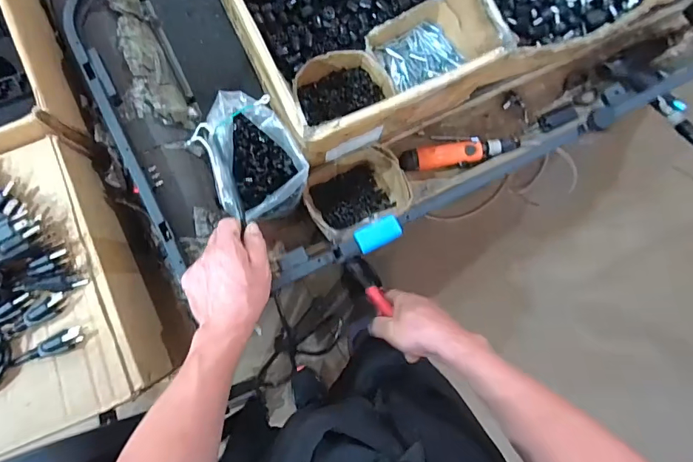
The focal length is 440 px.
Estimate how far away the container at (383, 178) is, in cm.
76.3
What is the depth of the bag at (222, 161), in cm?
66.9
